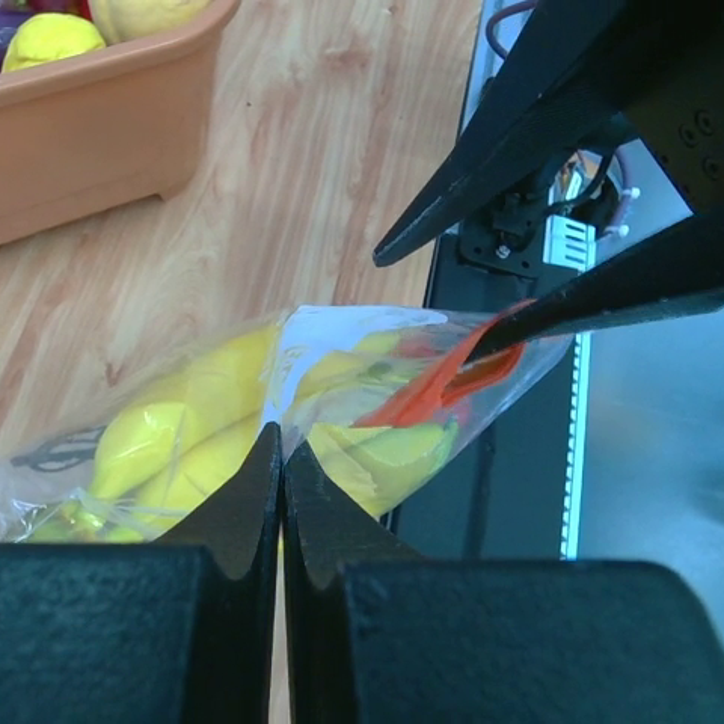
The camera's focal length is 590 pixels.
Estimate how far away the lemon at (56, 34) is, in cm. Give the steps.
True size ≈ 4.5 cm
Endpoints: (8, 46), (93, 25)
Size in the image = √((93 - 8)² + (46 - 25)²) = 88 px
Depth = focal length × true size / size in the image = 590 × 4.5 / 88 = 30.2 cm
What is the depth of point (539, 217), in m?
0.487
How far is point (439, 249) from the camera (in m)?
0.474
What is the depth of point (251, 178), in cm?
47.3
